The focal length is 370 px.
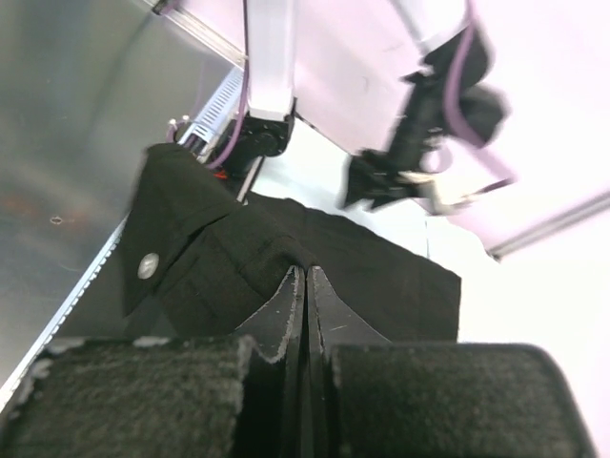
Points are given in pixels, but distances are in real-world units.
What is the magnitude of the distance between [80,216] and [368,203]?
15.72 inches

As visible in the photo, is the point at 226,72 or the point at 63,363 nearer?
the point at 63,363

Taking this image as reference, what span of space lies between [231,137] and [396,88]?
408 mm

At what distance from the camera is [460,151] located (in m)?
0.864

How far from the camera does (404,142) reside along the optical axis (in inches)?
19.07

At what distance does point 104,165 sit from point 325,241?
35.6 cm

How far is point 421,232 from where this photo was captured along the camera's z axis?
2.758 feet

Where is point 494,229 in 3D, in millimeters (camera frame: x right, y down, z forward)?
(513, -6, 1028)

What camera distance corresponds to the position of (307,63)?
78.4 centimetres

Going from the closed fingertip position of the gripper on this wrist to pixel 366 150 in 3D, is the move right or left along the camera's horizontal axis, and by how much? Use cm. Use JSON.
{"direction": "right", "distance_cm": 8.1}

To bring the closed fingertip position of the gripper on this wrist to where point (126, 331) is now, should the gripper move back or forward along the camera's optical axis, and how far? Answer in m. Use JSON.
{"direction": "forward", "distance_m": 0.261}

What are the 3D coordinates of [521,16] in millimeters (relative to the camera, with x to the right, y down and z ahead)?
(370, -374, 641)

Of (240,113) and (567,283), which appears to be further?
(567,283)

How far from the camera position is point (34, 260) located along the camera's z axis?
39.9 cm

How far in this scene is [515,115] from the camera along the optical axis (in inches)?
30.54

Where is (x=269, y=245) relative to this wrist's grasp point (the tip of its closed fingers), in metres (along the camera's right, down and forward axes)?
(-0.016, -0.011, 0.007)

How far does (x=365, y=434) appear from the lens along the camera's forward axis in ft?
0.098

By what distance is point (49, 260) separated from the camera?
1.335 feet

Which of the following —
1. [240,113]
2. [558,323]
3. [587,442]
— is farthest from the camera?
[558,323]

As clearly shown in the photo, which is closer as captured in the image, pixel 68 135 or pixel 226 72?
pixel 68 135

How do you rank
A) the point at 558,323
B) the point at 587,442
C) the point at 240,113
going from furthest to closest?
1. the point at 558,323
2. the point at 240,113
3. the point at 587,442

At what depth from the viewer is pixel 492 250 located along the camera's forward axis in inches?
42.77

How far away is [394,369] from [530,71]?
85.0 centimetres

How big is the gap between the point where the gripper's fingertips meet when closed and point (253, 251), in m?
0.025

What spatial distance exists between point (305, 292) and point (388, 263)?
61.6 centimetres

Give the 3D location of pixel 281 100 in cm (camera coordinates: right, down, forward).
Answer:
(-3.7, -17.4, 49.3)

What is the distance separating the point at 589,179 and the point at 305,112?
679mm
